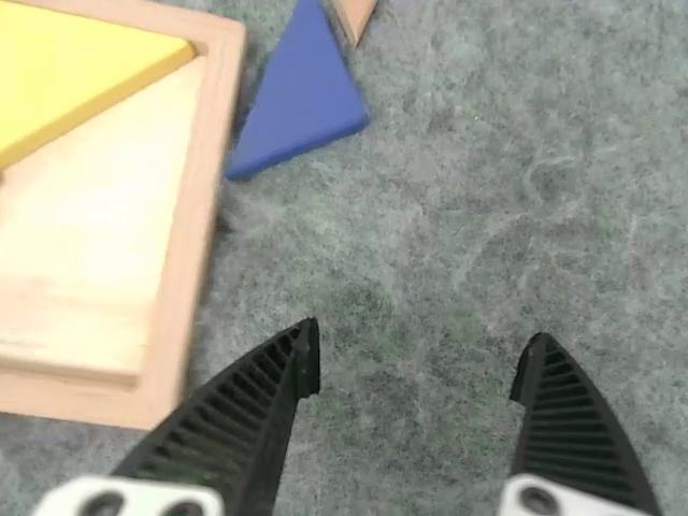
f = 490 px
depth from camera for the point at (527, 327)
(Unit: centimeters) No need to be exact. 16 centimeters
Depth of the tray at (184, 215) from the viewer? (Unit: centimeters) No need to be exact. 14 centimeters
What's the depth of the dark blue triangle at (296, 98) in this frame? (Unit: centimeters) No need to be exact. 15 centimeters
distance camera the point at (63, 444)
(Unit: centimeters) No need to be exact. 14 centimeters
